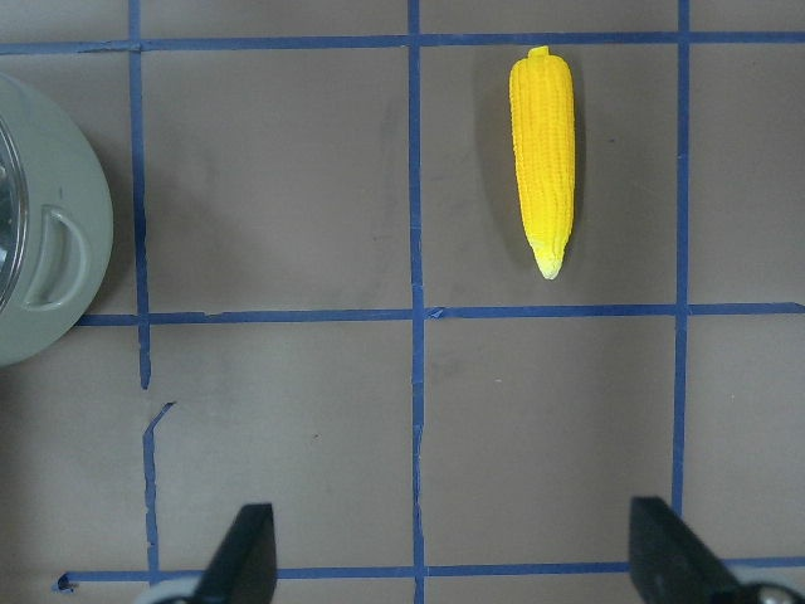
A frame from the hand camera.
Q1. Which side edge, left or right, would the lid leave the frame through if it took the longest horizontal path out?
A1. right

Q2. Does moving the corn leftward, as the camera sees it, eat into the gap between it and the lid?
A2. yes

Q3. Which side of the corn would you tap to send it away from the middle of the picture, left or right?
A3. left

Q4. Reading the photo as a north-up map, which of the corn or the lid would you reach first when walking in from its southern edge?
A4. the lid

Q5. If the image is read out row by row starting from the top, is the corn reached after the lid?
A5. no

